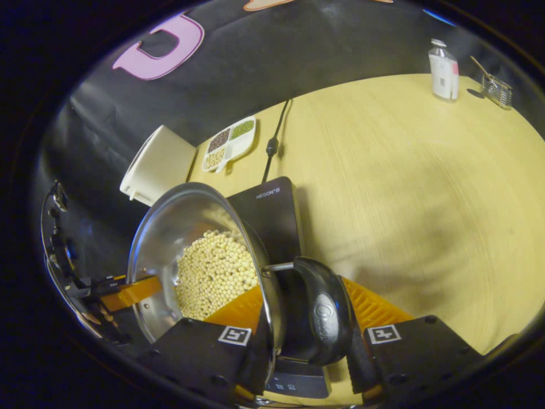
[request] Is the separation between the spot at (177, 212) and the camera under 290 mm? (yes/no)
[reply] Yes
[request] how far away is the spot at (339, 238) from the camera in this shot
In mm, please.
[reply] 208 mm
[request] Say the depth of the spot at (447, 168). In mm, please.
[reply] 160 mm
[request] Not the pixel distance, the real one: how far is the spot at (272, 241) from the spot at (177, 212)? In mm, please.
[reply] 139 mm
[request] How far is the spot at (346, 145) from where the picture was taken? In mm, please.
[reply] 263 mm
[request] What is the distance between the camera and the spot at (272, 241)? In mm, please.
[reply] 197 mm
